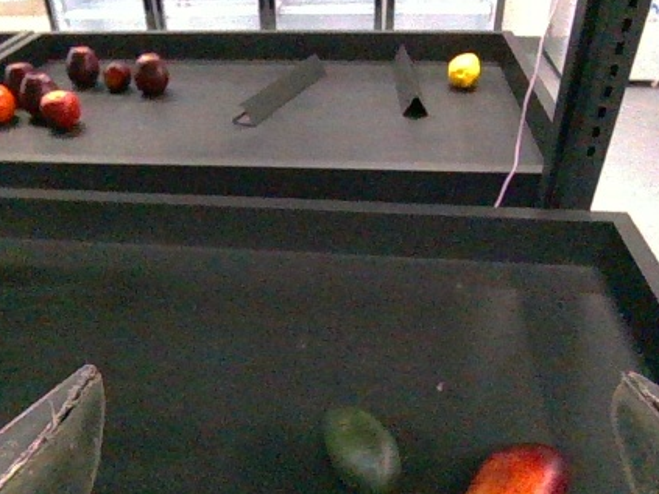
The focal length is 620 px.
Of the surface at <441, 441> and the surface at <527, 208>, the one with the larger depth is the surface at <527, 208>.
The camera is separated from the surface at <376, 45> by one hundred fifty centimetres.
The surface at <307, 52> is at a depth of one hundred fifty-one centimetres.
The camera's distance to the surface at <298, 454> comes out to fifty-six centimetres.
